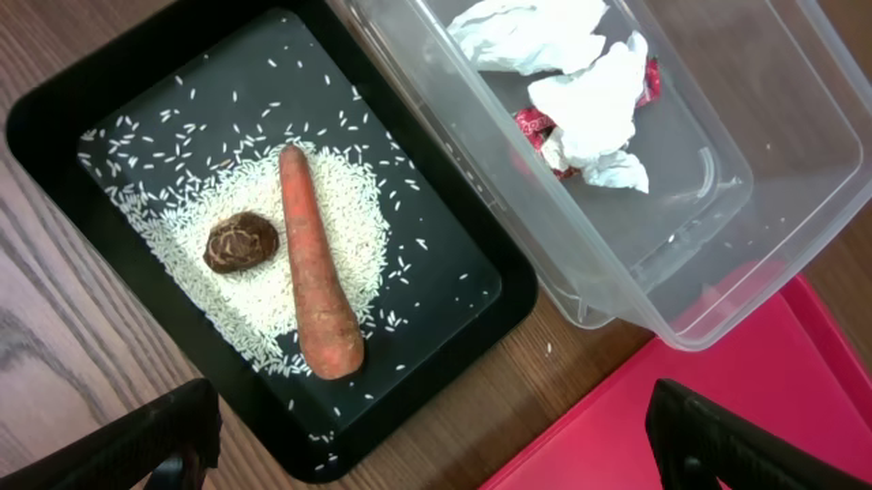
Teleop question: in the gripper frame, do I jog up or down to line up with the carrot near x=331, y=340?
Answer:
down
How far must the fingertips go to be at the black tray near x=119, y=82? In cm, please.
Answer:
27.9
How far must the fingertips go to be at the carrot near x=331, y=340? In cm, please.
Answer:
16.8
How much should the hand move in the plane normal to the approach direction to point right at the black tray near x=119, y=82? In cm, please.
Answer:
left 18.6, up 4.6
